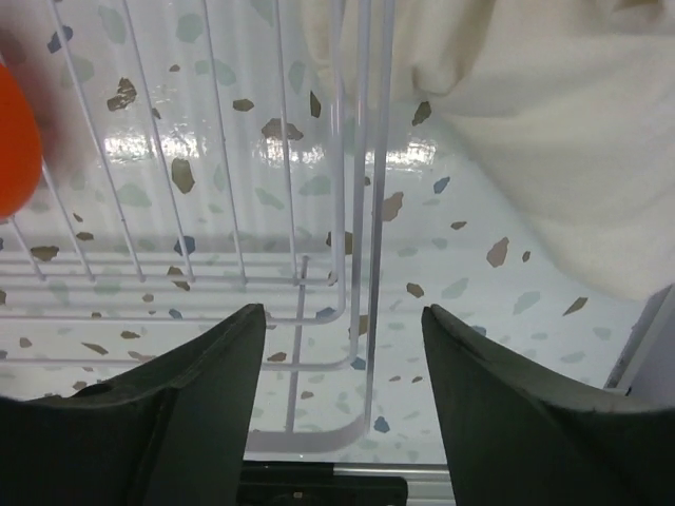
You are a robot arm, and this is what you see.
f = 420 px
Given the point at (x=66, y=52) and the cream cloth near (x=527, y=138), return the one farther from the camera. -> The point at (x=66, y=52)
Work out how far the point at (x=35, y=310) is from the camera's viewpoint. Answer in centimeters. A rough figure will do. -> 28 centimeters
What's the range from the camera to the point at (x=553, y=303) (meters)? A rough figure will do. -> 0.27 meters
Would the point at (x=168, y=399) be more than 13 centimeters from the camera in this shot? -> No
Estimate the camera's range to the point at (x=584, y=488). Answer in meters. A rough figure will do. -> 0.05 meters
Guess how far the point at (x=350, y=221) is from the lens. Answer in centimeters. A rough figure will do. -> 24 centimeters
